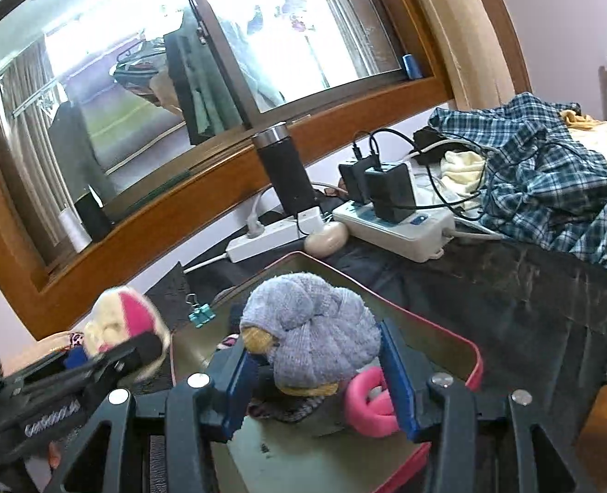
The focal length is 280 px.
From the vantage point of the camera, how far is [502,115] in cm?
60.3

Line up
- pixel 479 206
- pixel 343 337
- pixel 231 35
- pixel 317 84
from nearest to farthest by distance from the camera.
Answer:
pixel 343 337, pixel 479 206, pixel 231 35, pixel 317 84

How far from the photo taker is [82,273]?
1.657ft

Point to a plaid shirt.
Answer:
(579, 196)

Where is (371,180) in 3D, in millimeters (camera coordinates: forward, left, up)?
(326, -80, 79)

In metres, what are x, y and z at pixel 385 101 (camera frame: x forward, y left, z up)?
(0.808, -0.259, 0.475)

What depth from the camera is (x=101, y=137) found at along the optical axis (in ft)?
4.120

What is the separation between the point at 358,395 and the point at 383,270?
18.8cm

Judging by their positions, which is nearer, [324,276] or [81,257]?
[324,276]

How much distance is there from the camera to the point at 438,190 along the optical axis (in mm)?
493

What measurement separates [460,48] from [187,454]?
4.180 ft

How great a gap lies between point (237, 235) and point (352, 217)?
0.324m

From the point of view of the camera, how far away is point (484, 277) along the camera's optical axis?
0.796 feet

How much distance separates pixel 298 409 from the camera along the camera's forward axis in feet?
0.424

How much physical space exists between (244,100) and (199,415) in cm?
79.6

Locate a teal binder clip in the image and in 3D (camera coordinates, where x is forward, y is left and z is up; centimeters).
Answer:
[200,313], at (29.0, 11.3, -7.2)

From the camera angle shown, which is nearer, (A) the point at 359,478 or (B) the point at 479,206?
(A) the point at 359,478

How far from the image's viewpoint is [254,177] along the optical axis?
67.4 cm

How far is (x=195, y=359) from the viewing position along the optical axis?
0.937 feet
